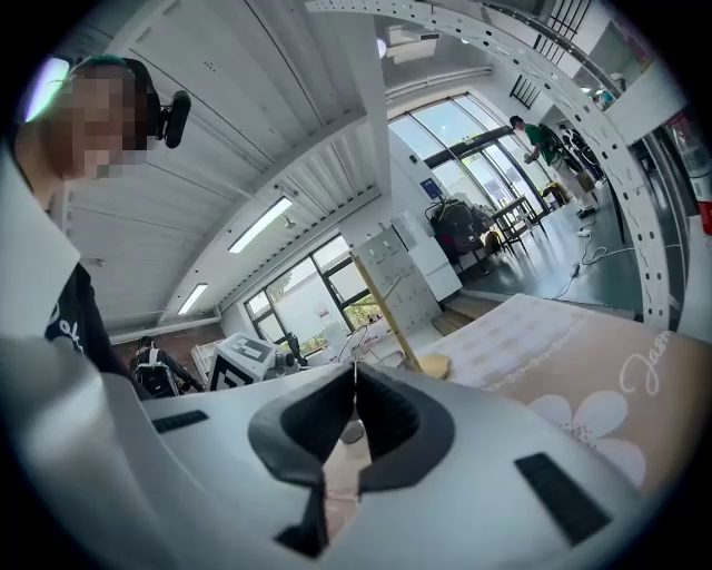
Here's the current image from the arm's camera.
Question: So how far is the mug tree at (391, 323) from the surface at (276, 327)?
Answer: My estimate is 449 cm.

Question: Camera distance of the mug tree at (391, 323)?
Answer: It's roughly 39 cm from the lens.

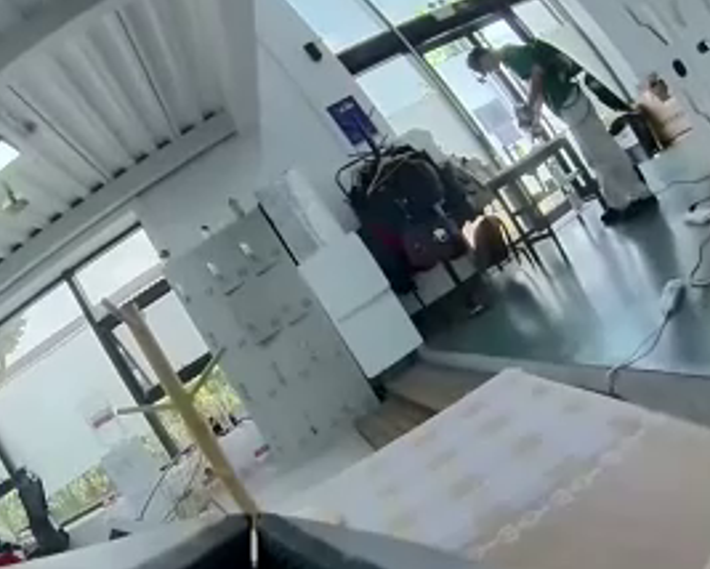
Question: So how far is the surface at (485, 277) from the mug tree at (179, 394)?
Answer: My estimate is 360 cm.

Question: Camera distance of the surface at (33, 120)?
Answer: It's roughly 192 cm from the lens.

